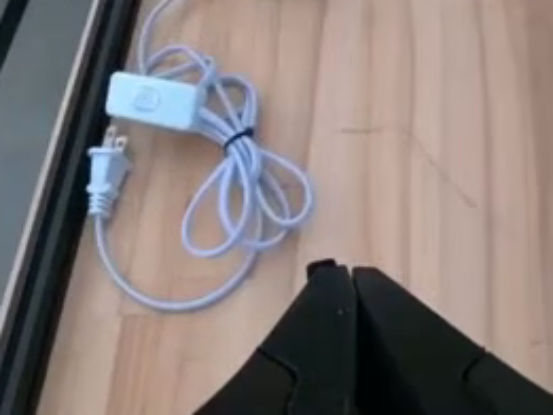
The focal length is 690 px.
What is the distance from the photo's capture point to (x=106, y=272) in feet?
1.25

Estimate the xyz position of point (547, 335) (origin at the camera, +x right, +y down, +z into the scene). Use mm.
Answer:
(118, 56, 298)

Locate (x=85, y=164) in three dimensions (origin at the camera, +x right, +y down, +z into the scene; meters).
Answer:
(-0.110, -0.025, 0.399)

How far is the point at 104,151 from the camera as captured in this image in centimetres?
38.9

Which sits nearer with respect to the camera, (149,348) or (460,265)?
(460,265)

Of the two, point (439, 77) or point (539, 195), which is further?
point (439, 77)

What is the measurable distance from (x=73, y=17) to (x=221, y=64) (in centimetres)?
149.6

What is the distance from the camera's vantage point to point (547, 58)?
0.36m

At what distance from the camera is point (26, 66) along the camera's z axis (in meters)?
1.75

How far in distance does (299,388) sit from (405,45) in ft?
1.14

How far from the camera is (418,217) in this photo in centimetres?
34.0

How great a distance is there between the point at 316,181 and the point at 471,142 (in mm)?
83

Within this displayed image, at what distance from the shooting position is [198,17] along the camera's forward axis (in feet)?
1.47

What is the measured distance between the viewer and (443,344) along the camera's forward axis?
77mm

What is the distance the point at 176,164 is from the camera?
0.40 metres

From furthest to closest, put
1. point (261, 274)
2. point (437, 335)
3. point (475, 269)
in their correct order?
point (261, 274) → point (475, 269) → point (437, 335)

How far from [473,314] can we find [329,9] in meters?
0.21
